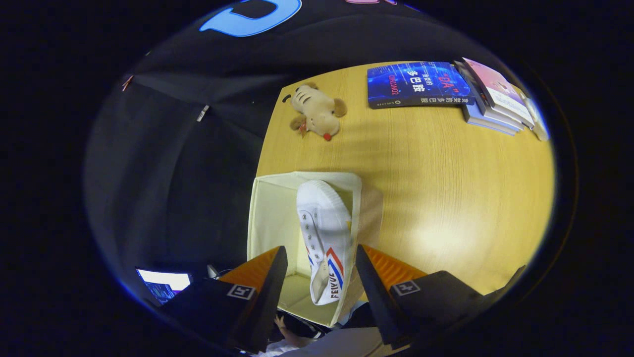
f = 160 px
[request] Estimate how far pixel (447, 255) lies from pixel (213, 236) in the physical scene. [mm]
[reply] 999 mm.
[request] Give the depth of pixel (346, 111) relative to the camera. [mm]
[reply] 415 mm.
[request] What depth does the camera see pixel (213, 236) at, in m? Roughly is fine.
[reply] 0.72 m.
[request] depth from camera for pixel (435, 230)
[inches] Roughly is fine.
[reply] 10 in.
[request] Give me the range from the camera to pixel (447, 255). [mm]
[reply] 224 mm.
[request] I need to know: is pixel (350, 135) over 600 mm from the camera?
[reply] Nope.
